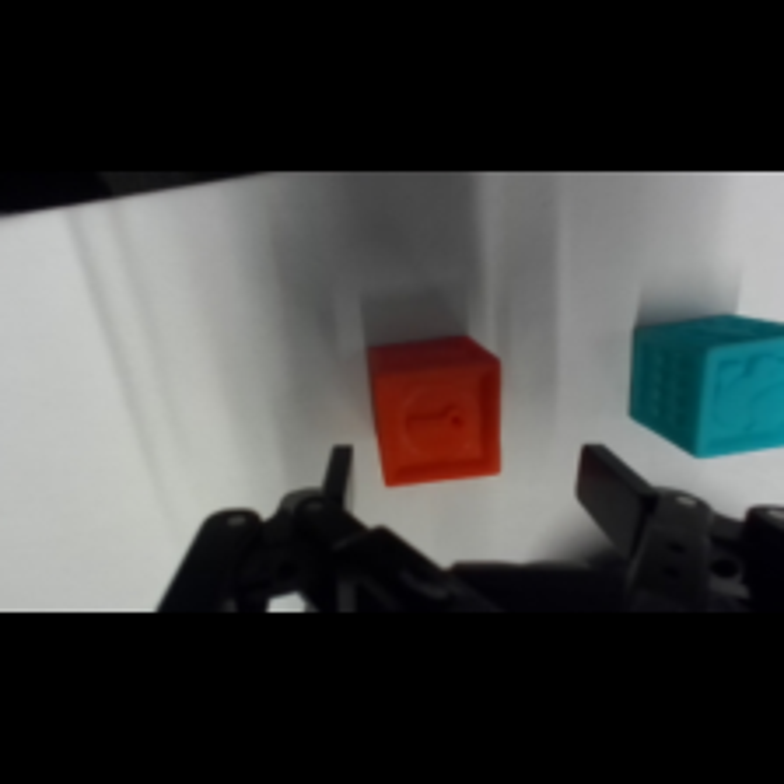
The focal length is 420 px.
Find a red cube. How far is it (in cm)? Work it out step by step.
Position in the image: (435, 404)
Endpoints: (375, 417), (500, 403)
Apparent span = sqrt((500 - 375)^2 + (417 - 403)^2) = 126 px
True span: about 5.7 cm
Distance = focal length * true span / apparent span = 420 * 5.7 / 126 = 19.0 cm
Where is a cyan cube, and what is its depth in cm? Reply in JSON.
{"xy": [715, 386], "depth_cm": 19.5}
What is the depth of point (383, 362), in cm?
20.2
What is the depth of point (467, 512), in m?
0.261
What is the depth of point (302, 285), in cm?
21.5
